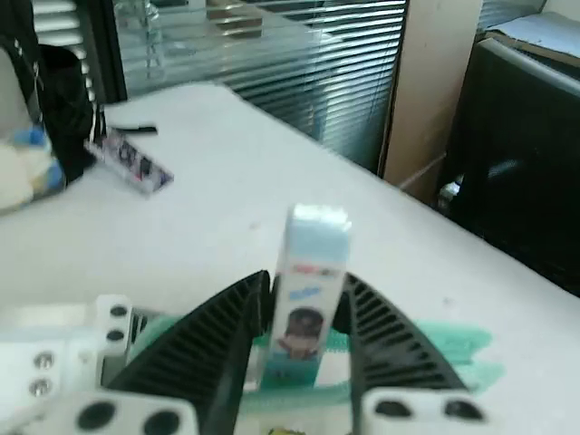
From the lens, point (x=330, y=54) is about 1.023 metres away.
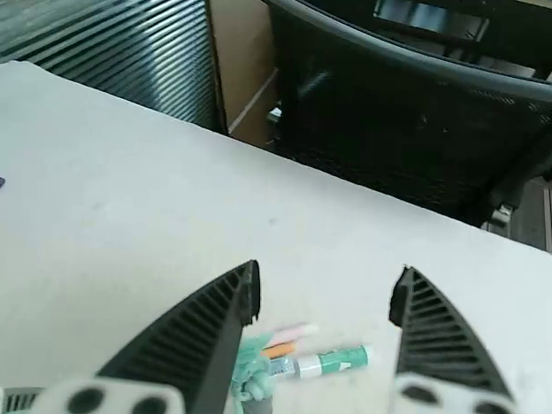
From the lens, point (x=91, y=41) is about 0.918 metres away.
